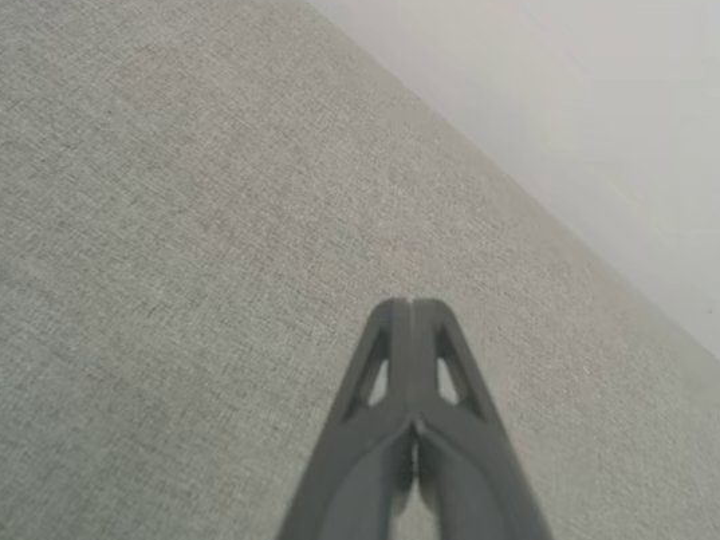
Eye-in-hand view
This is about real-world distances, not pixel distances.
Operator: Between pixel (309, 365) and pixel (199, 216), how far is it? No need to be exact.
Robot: I'd say 6 centimetres.
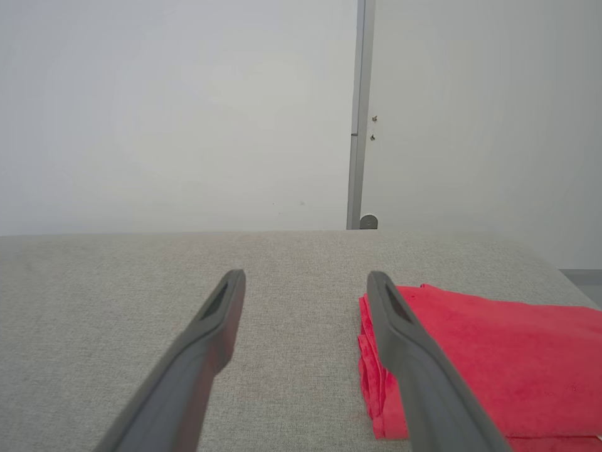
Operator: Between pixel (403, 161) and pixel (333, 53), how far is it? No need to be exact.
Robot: I'd say 28 centimetres.
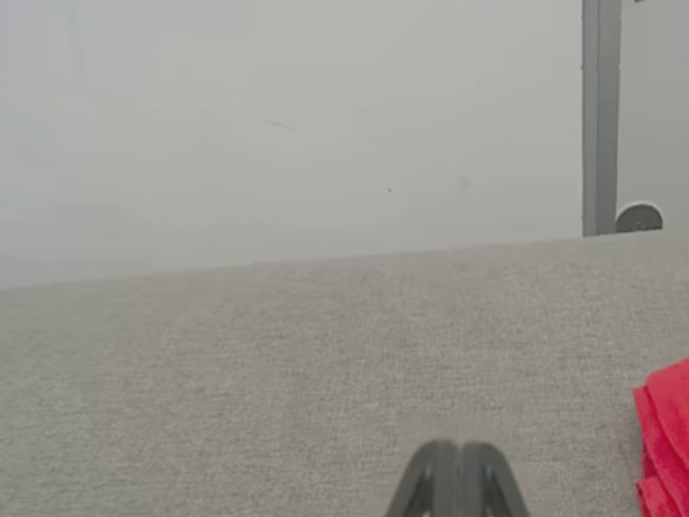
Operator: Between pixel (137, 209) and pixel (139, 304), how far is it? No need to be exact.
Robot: I'd say 30 centimetres.
